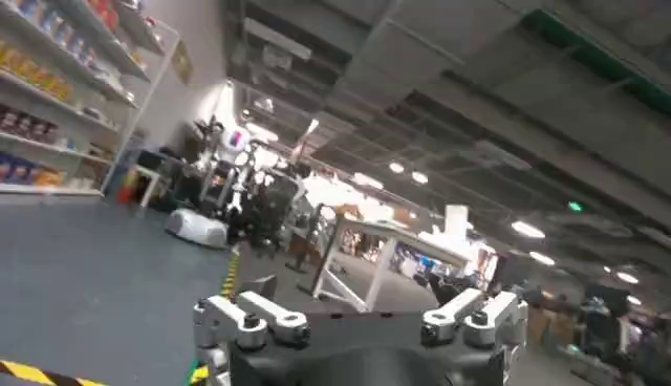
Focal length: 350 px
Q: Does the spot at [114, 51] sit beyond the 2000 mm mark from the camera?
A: yes
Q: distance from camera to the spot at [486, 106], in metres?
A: 5.508 m
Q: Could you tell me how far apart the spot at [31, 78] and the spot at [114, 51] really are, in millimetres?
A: 1062 mm
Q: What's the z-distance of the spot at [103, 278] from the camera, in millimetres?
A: 1784 mm
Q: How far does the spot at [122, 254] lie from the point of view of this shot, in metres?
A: 2.380 m
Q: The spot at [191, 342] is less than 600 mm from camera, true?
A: no
